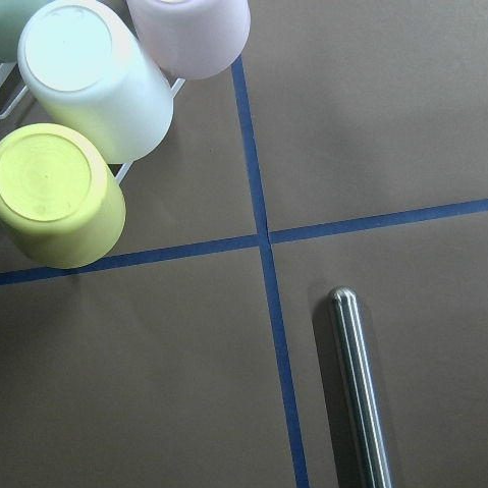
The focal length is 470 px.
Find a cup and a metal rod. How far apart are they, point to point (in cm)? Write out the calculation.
Cup: at (53, 191), depth: about 22.9 cm
Metal rod: at (344, 310), depth: about 36.2 cm
Offset in the image plane: about 18.9 cm
Depth offset = 36.2 - 22.9 = 13.3 cm
Distance = sqrt(offset in the image plane^2 + depth offset^2) = sqrt(18.9^2 + 13.3^2) = 23.1 cm
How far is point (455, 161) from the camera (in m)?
0.384
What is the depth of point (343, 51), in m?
0.389
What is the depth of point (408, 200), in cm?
38.3
